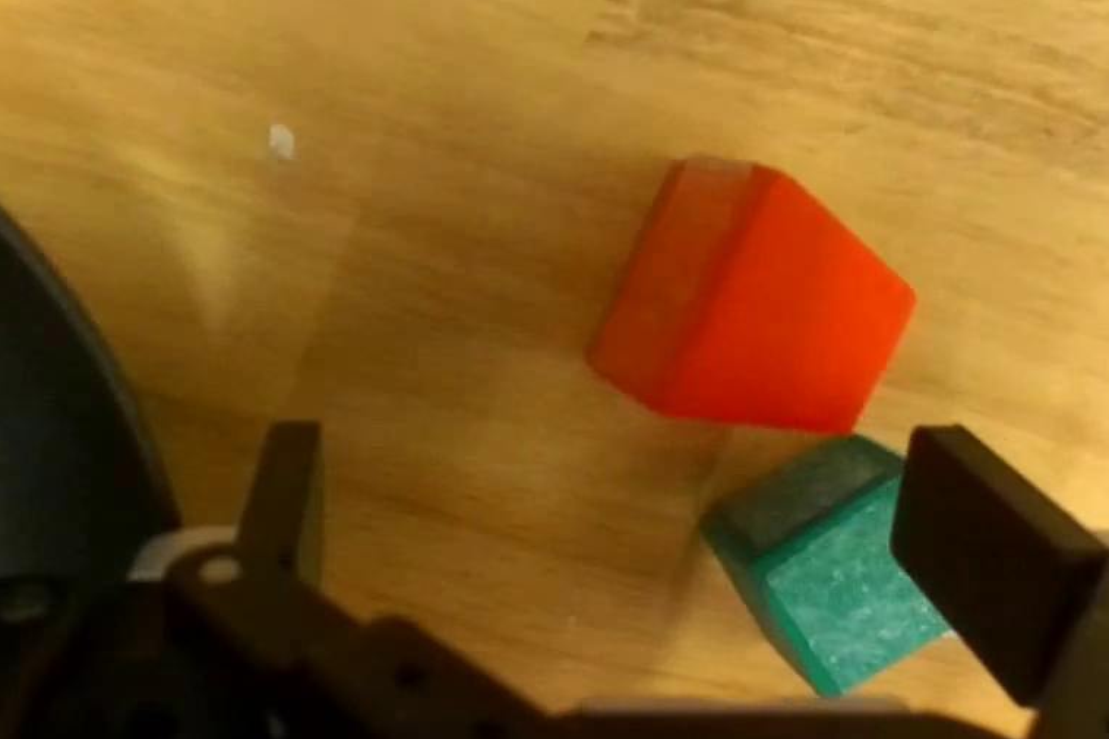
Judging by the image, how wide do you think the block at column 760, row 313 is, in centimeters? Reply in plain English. The true width of the block at column 760, row 313 is 4.6 centimeters.
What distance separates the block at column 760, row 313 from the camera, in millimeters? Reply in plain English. The depth of the block at column 760, row 313 is 158 millimeters.
